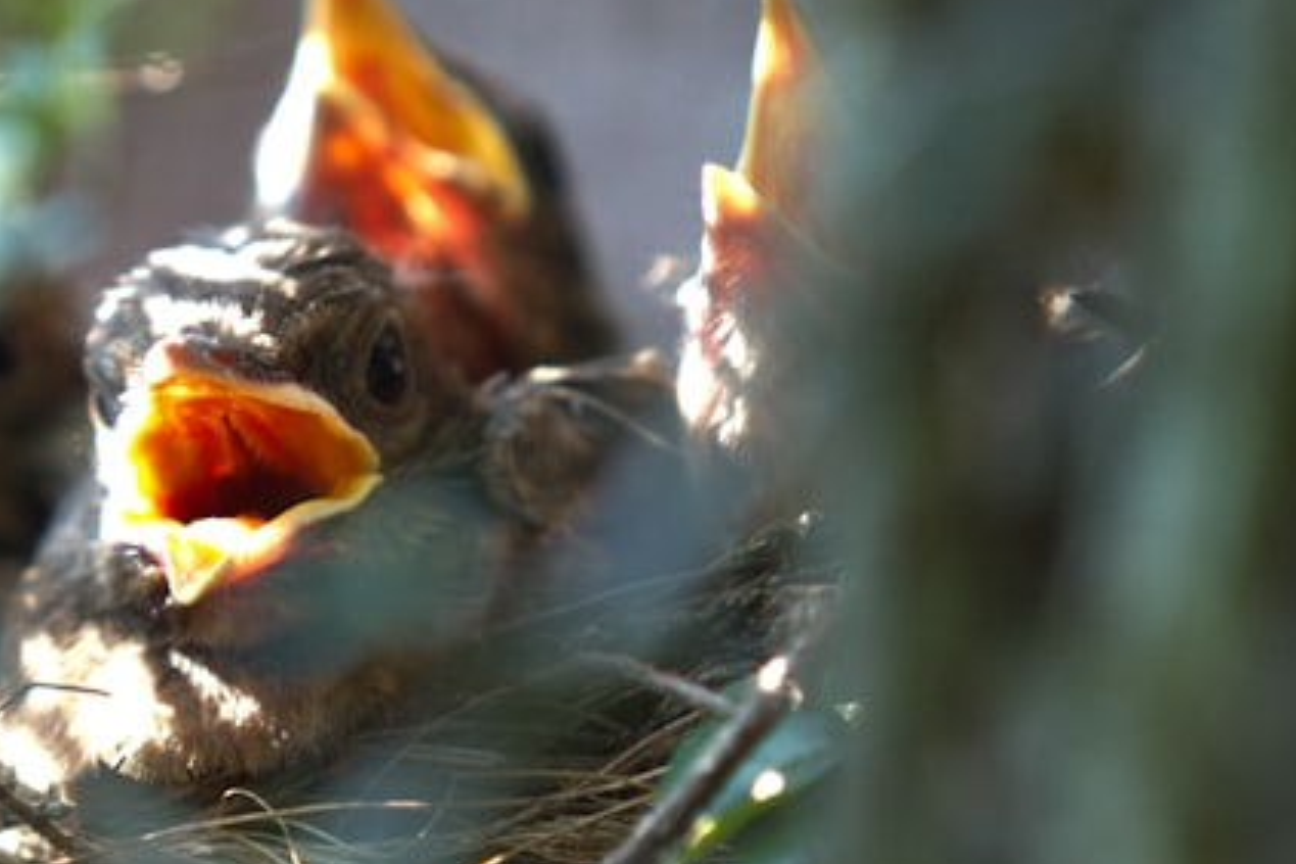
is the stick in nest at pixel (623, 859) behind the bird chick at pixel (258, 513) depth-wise No.
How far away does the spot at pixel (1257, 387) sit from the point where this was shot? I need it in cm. 20.8 cm from the camera.
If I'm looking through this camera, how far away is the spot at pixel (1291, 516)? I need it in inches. 8.3 in or so.
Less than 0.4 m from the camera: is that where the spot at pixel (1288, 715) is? Yes.
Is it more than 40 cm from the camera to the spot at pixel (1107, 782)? No.
